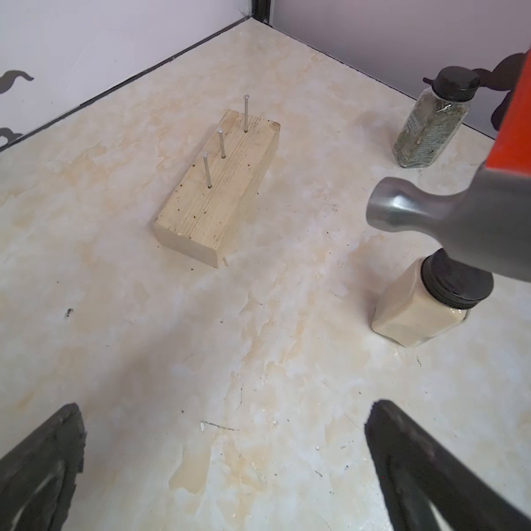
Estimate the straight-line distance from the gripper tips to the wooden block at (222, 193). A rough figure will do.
Around 28 centimeters.
